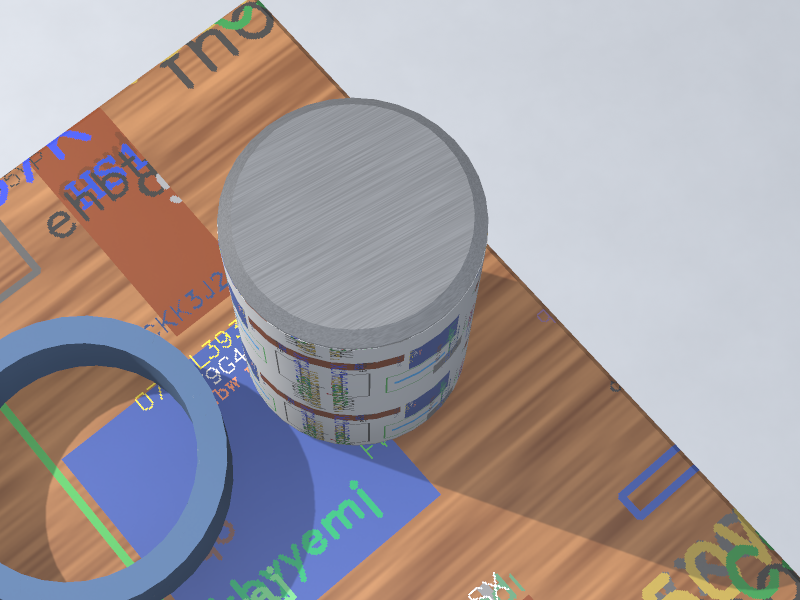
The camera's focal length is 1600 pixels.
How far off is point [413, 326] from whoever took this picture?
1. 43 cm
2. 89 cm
1

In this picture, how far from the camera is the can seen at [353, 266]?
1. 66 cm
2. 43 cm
2

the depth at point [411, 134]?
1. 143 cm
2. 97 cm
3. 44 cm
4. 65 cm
3

